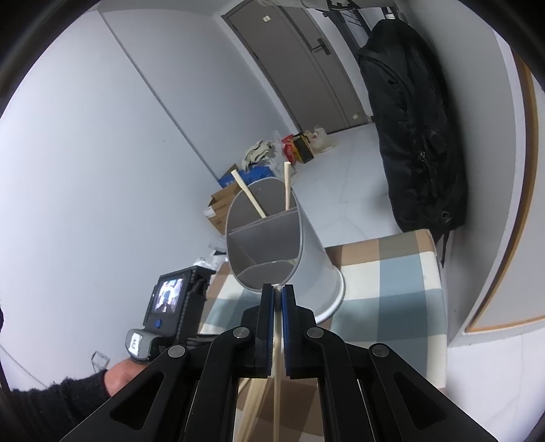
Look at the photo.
1. Of the spot at pixel (x=397, y=173) and the holder at (x=273, y=238), is the latter farther from the camera?
no
2. Quick one: depth of the spot at pixel (x=163, y=181)?
approx. 42.3 inches
3. How far from the camera would you say the spot at pixel (x=379, y=193) is?
approx. 41.7 inches
4. Tell me the distance from the viewpoint to the spot at pixel (x=267, y=109).
approx. 79.9 inches
5. In this picture, how far from the camera is the spot at pixel (x=151, y=221)?
approx. 39.5 inches
